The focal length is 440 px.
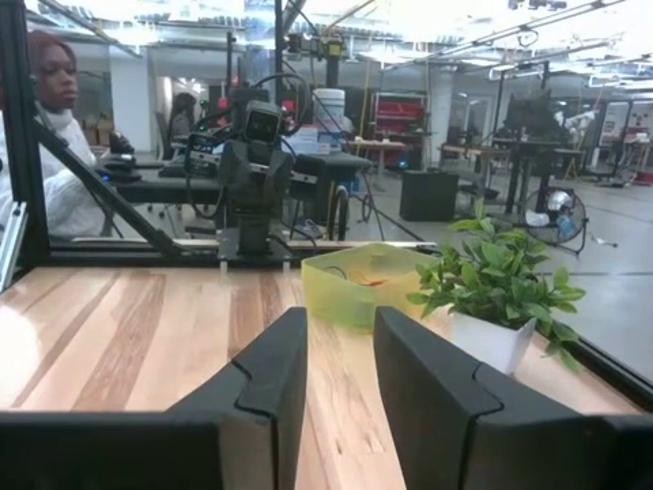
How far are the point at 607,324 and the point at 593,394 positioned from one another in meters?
2.795

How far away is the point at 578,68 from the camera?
185.51 inches

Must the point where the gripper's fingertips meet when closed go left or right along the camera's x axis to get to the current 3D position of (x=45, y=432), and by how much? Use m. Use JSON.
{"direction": "left", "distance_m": 0.027}

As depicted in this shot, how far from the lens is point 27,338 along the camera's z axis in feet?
1.569

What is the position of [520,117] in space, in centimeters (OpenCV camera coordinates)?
(201.5, -132.8, 473.0)

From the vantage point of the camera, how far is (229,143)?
21.91 inches

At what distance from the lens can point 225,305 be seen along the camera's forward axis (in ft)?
1.981

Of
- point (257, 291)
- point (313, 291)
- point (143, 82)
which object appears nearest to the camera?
point (313, 291)

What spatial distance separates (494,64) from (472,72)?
9.26 inches

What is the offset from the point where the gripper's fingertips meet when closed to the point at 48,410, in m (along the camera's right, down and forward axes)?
(-0.247, 0.125, 0.258)

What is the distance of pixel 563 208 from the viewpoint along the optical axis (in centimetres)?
441.3

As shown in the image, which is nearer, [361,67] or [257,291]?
[257,291]

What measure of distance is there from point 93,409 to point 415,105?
4.712 m

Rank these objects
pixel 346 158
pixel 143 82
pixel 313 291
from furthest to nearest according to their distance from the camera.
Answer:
pixel 143 82 > pixel 346 158 > pixel 313 291

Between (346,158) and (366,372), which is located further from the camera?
(346,158)

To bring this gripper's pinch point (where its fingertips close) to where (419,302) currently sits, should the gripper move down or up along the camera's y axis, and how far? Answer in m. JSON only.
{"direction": "down", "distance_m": 0.039}

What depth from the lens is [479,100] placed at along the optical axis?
187.20 inches

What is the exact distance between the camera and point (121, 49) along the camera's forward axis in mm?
3926

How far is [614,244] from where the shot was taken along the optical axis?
4421mm

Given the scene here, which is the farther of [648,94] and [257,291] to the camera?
[648,94]

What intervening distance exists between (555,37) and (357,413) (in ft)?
17.316

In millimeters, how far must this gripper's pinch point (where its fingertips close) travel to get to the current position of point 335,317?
467

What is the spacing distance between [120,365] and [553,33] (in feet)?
17.492

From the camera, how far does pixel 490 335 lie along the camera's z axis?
1.467ft

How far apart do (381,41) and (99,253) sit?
14.312 feet

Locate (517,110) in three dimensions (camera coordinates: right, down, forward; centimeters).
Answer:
(197.7, -139.3, 470.6)

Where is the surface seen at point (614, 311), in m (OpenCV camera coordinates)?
(1.910, 0.441, 3.033)
